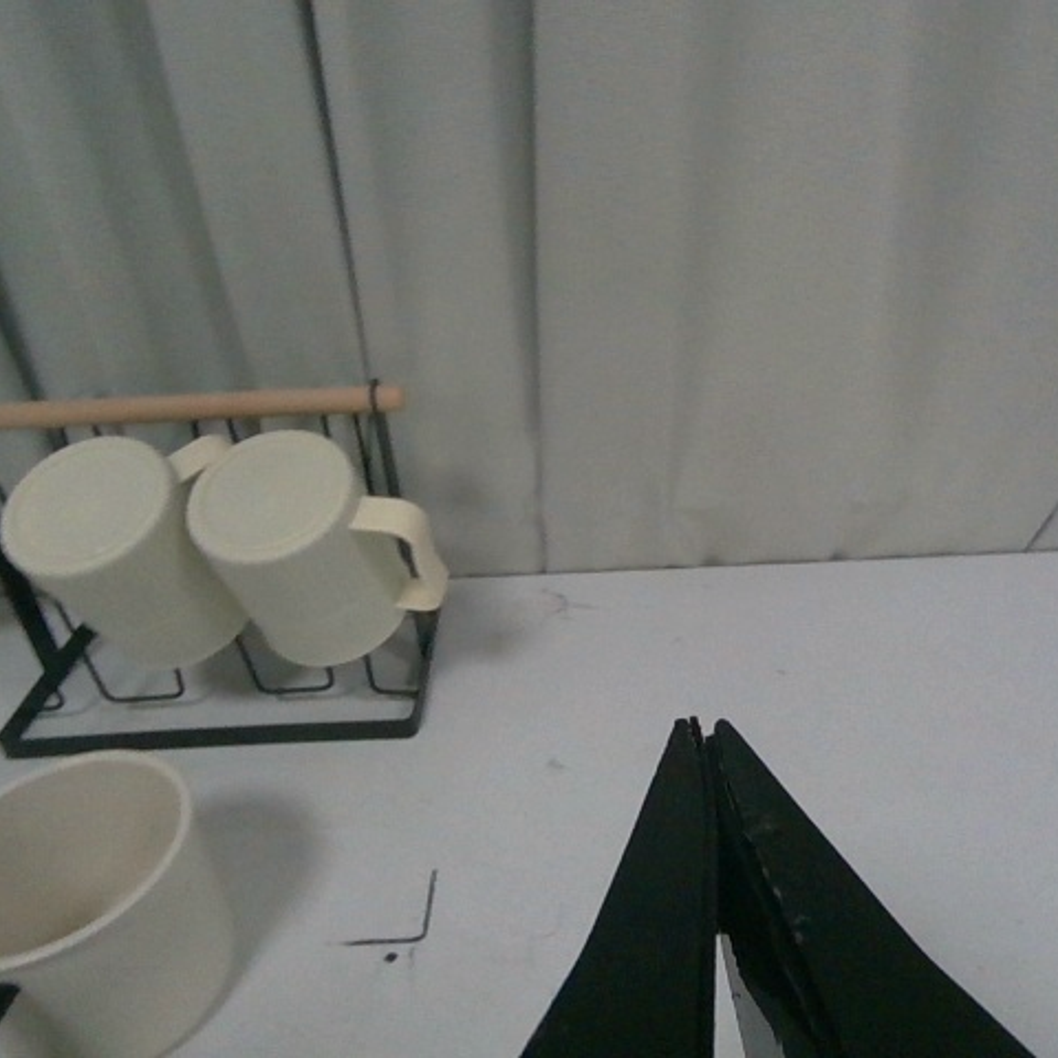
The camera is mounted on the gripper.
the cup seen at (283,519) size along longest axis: 11.6 cm.
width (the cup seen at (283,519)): 7.7 cm.
